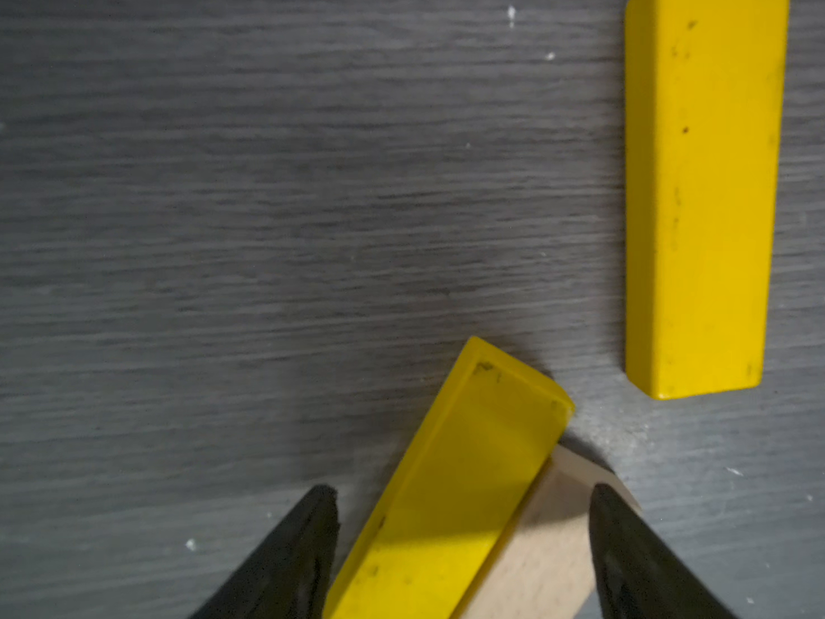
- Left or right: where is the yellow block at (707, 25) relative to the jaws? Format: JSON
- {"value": "right"}
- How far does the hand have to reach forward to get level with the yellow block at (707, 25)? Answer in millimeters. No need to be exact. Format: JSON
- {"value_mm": 27}
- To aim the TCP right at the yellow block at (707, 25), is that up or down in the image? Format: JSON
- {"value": "up"}
